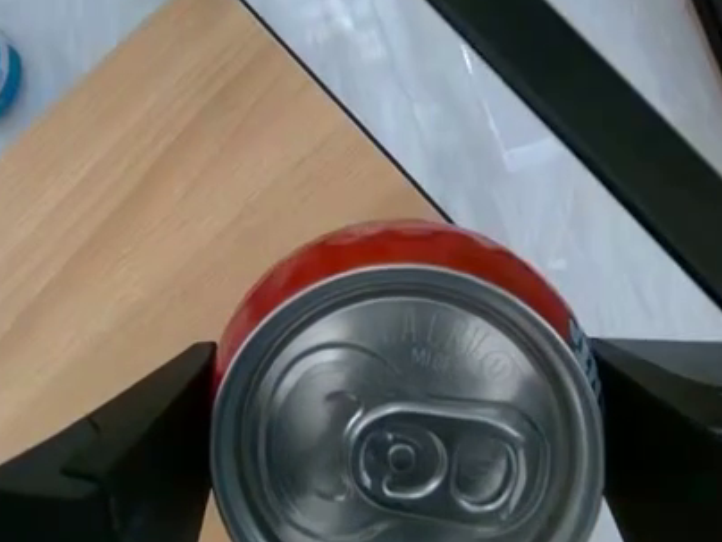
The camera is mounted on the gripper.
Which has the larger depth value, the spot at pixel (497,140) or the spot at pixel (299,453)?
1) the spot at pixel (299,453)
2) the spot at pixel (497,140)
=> 2)
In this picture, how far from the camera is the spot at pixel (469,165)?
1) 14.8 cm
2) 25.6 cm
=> 2)
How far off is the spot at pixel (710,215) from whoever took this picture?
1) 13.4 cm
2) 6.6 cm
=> 2)
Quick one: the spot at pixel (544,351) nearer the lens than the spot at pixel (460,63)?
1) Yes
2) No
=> 1)
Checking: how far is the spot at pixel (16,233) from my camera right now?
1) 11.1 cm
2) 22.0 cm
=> 2)
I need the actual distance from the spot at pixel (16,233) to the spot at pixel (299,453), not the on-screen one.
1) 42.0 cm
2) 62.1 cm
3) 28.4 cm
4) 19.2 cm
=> 4)
